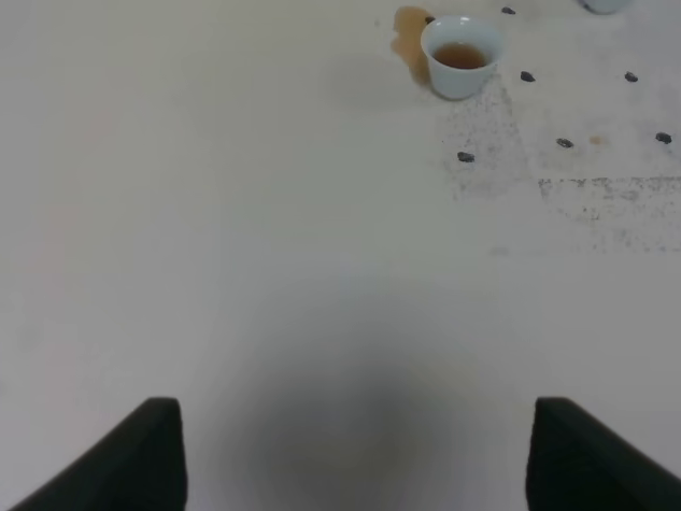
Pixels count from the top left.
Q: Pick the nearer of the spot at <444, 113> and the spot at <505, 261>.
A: The spot at <505, 261>
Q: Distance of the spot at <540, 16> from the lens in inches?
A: 21.1 in
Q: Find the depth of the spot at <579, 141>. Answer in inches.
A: 18.0 in
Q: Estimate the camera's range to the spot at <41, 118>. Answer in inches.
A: 17.9 in
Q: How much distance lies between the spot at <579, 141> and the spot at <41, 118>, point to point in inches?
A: 14.6 in
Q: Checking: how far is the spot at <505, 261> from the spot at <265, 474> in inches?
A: 7.4 in
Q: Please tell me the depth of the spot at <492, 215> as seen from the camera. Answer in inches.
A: 16.5 in
